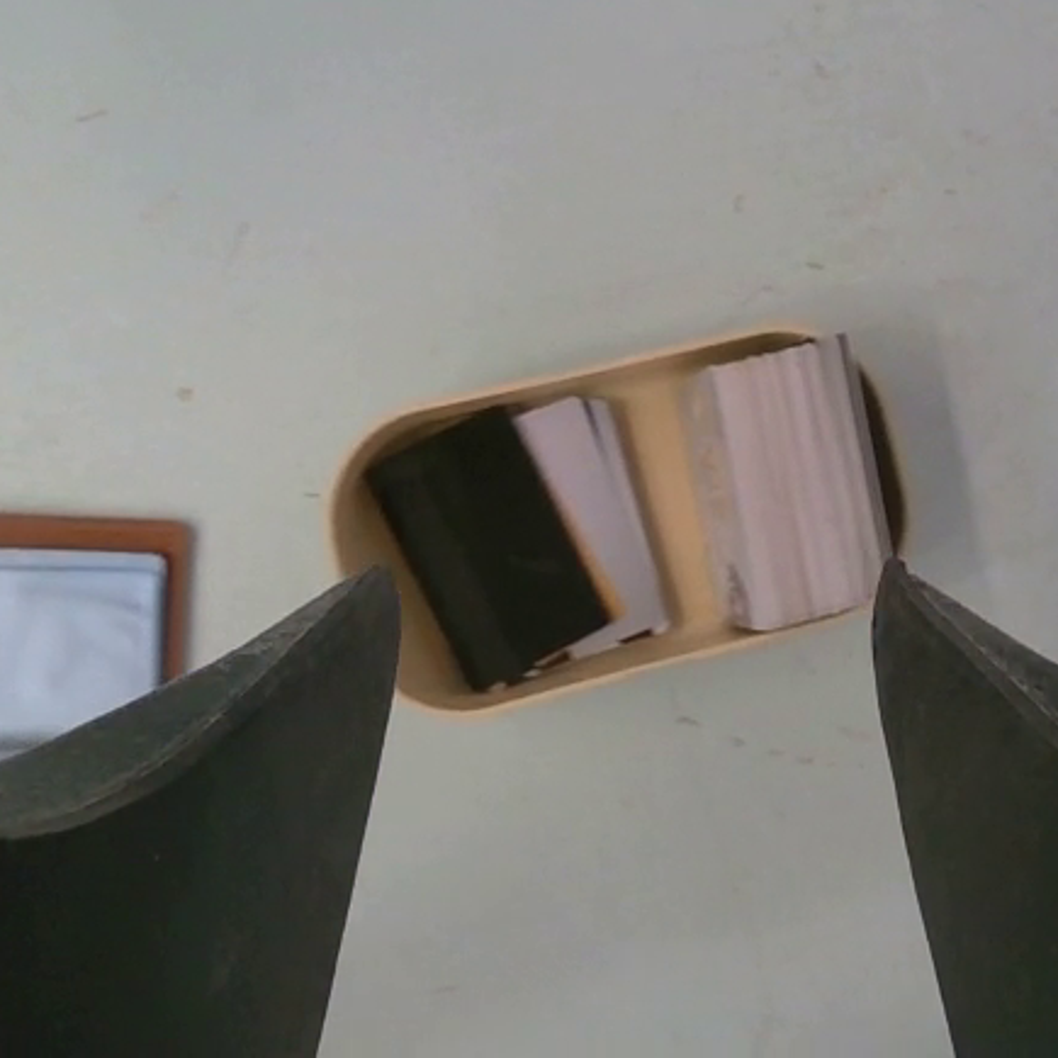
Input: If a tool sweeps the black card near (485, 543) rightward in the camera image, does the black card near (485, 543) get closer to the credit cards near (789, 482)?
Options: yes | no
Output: yes
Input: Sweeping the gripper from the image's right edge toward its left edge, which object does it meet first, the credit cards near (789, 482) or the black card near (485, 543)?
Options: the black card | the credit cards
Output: the credit cards
